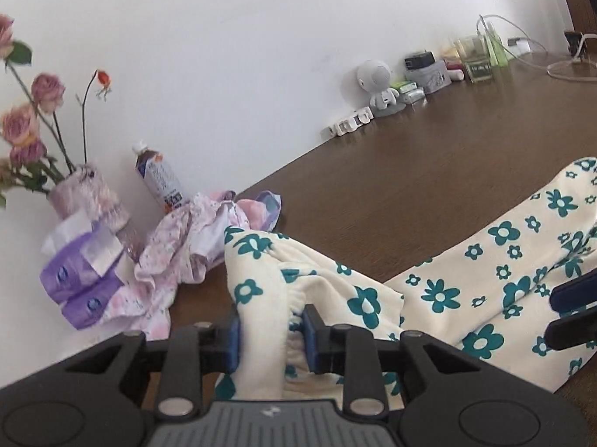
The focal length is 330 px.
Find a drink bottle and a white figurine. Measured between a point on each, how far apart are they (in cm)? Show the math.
Drink bottle: at (158, 177), depth ≈ 60.6 cm
White figurine: at (377, 84), depth ≈ 66.2 cm
Offset in the image plane ≈ 52.2 cm
Depth offset = 66.2 - 60.6 = 5.6 cm
Total distance = √(offset in the image plane² + depth offset²) = √(52.2² + 5.6²) = 52.5 cm
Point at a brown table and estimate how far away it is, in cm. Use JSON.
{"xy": [446, 164], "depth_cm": 39.4}
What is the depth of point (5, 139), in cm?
38.1
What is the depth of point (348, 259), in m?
0.344
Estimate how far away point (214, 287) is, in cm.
43.2
